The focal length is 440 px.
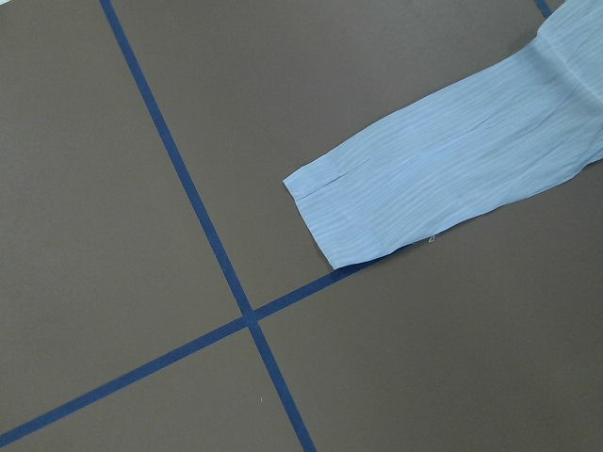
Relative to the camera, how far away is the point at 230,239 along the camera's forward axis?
0.41 meters

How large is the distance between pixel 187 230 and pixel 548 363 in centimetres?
34.9

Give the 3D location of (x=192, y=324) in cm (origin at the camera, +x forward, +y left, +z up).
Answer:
(39.6, 9.9, -8.7)

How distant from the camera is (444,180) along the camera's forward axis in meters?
0.41

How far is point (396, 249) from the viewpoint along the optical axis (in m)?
0.40

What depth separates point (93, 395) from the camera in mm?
387

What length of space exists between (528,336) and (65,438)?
0.42m

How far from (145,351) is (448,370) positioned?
27.1cm

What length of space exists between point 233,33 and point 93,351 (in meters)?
0.33

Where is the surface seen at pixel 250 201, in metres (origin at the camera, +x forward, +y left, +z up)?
(0.414, 0.049, 0.025)

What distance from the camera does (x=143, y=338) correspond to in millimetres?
395

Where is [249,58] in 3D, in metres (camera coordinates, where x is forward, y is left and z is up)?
(0.437, 0.053, 0.169)

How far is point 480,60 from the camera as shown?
17.09 inches

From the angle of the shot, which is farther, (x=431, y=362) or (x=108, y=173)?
(x=108, y=173)

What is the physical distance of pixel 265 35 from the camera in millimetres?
441

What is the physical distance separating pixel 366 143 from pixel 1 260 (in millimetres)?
360

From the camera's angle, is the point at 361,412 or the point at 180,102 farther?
the point at 180,102

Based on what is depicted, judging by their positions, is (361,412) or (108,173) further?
(108,173)

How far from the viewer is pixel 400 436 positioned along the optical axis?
38.0cm

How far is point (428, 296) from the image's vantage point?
1.309 ft

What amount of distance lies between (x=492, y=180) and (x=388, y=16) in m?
0.20
